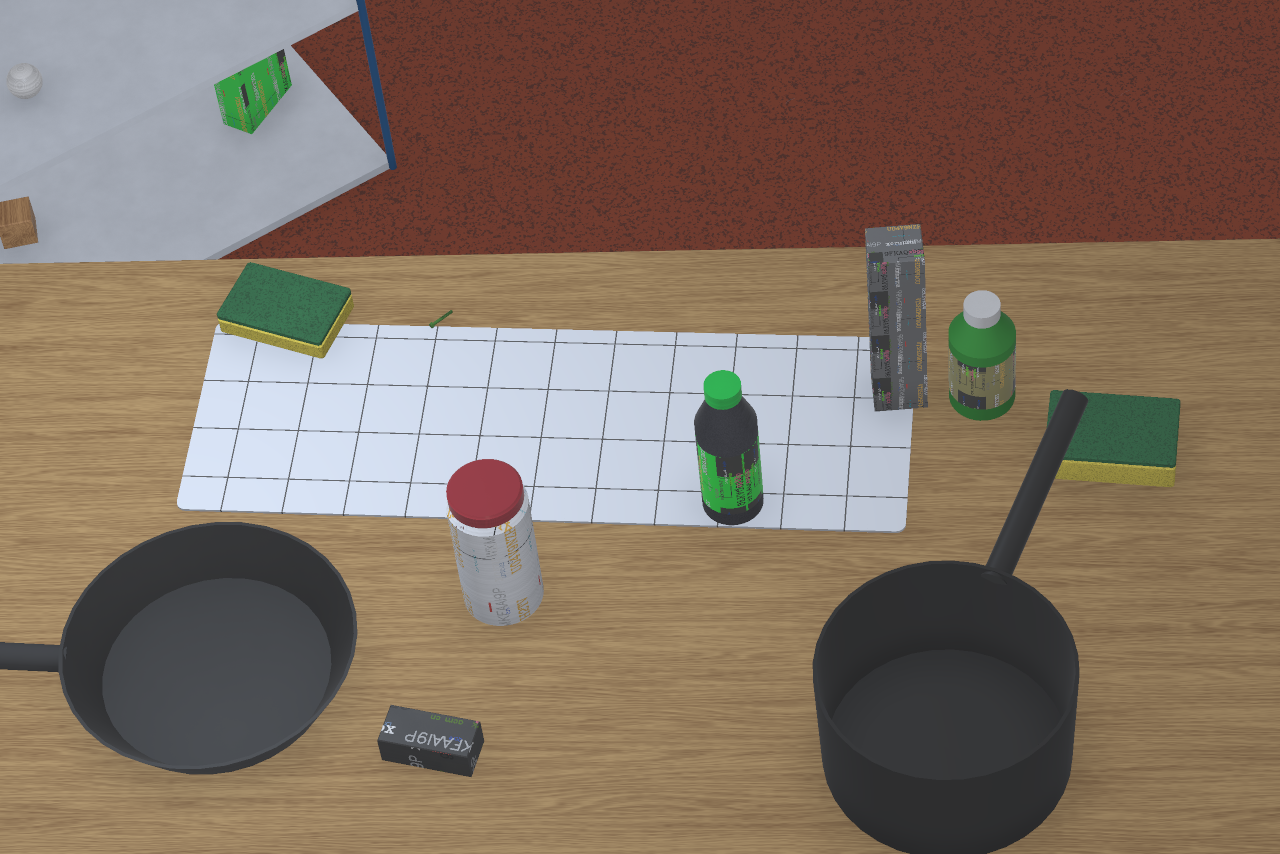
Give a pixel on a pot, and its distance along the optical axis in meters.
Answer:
[953,690], 2.724 meters

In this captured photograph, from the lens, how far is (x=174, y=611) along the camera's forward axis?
9.289ft

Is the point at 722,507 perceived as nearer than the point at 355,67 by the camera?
Yes

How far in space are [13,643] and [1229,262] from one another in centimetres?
107.6

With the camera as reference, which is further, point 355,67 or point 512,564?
point 355,67

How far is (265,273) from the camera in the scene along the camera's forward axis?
119.08 inches

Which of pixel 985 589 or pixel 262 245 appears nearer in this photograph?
pixel 985 589

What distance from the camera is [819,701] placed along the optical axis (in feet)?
8.510

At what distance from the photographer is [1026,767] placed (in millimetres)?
2560

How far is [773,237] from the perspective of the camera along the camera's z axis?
4013mm

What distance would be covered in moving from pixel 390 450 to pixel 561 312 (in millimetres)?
204

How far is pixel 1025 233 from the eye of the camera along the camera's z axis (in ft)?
13.081

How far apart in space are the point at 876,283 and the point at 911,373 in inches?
4.72

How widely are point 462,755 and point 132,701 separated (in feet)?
0.934

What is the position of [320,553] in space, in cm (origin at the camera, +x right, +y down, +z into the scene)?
(-25.8, 10.2, 280.5)

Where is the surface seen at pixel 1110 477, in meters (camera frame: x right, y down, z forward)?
(0.385, 0.041, 2.836)

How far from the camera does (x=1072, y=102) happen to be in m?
4.110

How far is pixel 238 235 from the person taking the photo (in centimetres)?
406.5
